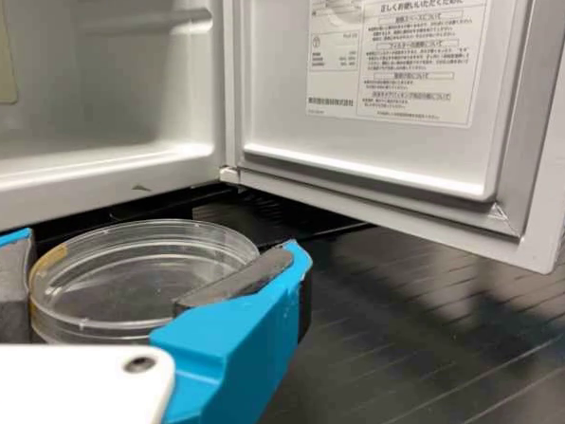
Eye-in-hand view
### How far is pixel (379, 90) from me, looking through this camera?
approx. 13.5 inches

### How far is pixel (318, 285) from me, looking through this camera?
approx. 13.7 inches

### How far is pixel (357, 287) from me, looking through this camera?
approx. 13.6 inches

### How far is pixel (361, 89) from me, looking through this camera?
approx. 14.1 inches

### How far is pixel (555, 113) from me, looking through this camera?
approx. 9.8 inches

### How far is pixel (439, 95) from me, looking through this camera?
approx. 12.0 inches

